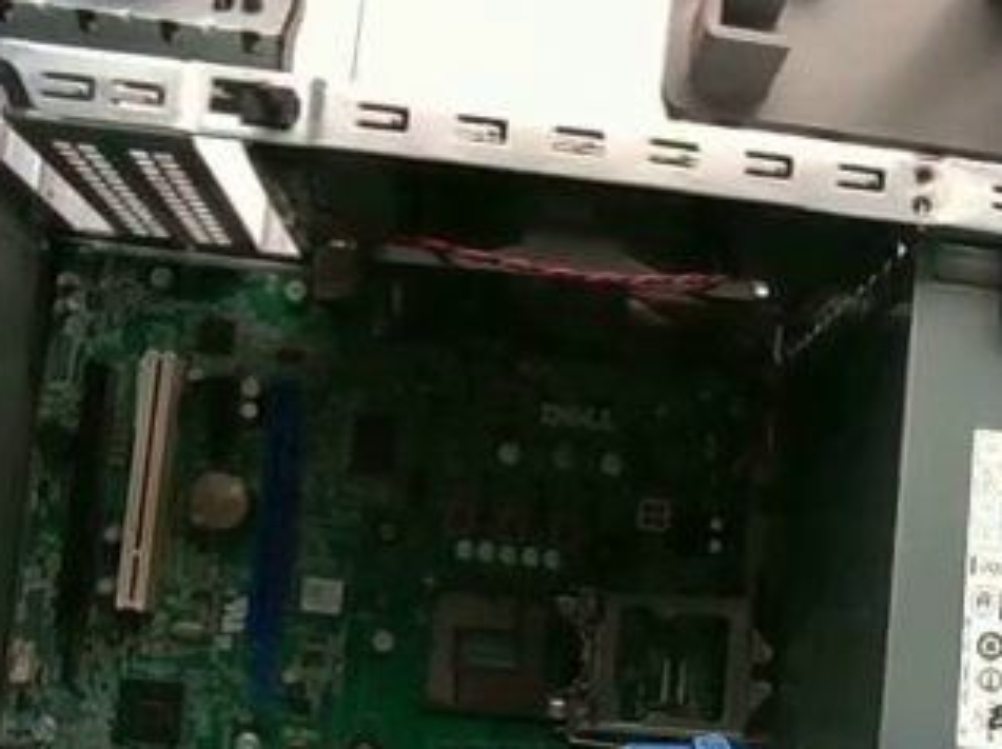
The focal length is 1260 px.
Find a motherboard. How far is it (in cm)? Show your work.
Pixel: (377, 551)
Endpoints: (17, 594), (762, 668)
Apparent size = √((762 - 17)² + (668 - 594)²) = 749 px
True size ≈ 24.7 cm
Distance = focal length · true size / apparent size = 1260 · 24.7 / 749 = 41.6 cm
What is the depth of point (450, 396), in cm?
42.9
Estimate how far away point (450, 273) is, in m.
0.323
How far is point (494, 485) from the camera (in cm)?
42.9
